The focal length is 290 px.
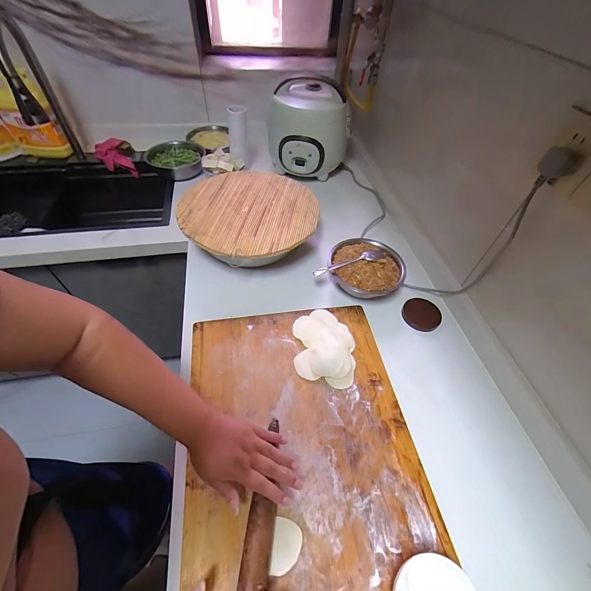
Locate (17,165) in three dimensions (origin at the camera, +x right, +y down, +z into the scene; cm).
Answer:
(-91.5, -42.7, 95.5)

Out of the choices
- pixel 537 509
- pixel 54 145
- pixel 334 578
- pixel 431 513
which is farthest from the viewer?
pixel 54 145

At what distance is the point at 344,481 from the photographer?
0.426 meters

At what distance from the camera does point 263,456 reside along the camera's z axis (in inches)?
15.63

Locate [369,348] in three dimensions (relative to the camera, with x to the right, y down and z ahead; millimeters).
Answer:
(145, 105, 570)

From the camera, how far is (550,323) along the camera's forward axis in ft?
1.797

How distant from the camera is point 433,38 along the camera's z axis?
82.2 centimetres

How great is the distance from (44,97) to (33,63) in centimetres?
7.6

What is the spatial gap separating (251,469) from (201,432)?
84 mm

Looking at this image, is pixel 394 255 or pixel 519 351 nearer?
pixel 519 351

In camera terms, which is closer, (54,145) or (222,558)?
(222,558)

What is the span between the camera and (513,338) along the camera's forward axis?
570 millimetres

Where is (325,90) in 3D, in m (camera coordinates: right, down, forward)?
(0.092, -0.619, 0.877)

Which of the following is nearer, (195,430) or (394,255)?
(195,430)

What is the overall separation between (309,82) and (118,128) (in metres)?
0.714

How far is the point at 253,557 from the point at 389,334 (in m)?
0.453

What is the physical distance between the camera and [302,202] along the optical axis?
0.709 m

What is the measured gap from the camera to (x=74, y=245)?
0.729 m

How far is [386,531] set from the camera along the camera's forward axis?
1.291 ft

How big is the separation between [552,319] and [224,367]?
61.7cm

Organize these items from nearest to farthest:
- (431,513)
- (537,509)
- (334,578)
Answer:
(334,578), (431,513), (537,509)

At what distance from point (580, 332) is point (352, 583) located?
1.828 feet

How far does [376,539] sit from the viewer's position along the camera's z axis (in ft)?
1.272
